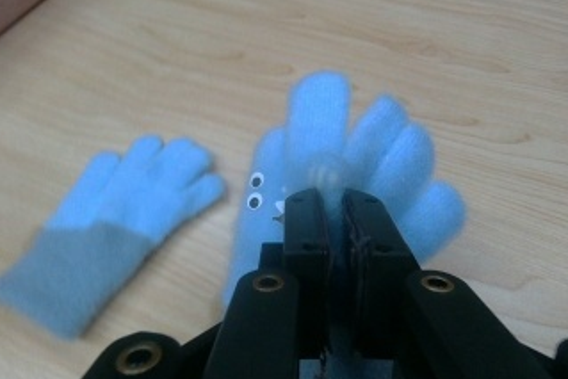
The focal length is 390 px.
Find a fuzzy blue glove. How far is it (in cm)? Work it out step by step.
Position in the image: (137, 193)
Opposite edges: (19, 312), (192, 142)
Apparent size = sqrt((192 - 19)**2 + (312 - 142)**2) = 243 px
True size ~ 12.7 cm
Distance = focal length * true size / apparent size = 390 * 12.7 / 243 = 20.4 cm
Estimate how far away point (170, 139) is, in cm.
25.7
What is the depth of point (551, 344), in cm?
18.5
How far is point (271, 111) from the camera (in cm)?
26.7
